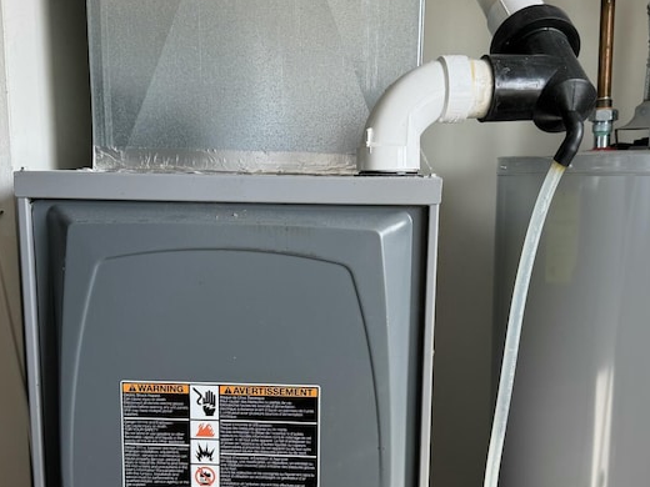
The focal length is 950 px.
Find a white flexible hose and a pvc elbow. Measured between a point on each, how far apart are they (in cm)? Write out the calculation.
White flexible hose: at (504, 408), depth ≈ 104.6 cm
Pvc elbow: at (423, 110), depth ≈ 95.3 cm
Offset across the image ≈ 32.5 cm
Depth offset = 104.6 - 95.3 = 9.3 cm
Straight-line distance = sqrt(offset across the image^2 + depth offset^2) = sqrt(32.5^2 + 9.3^2) = 33.8 cm
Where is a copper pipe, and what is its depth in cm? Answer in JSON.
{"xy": [605, 34], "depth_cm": 122.5}
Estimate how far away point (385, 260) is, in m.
0.913
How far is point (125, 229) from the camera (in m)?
0.928
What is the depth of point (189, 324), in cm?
93.8
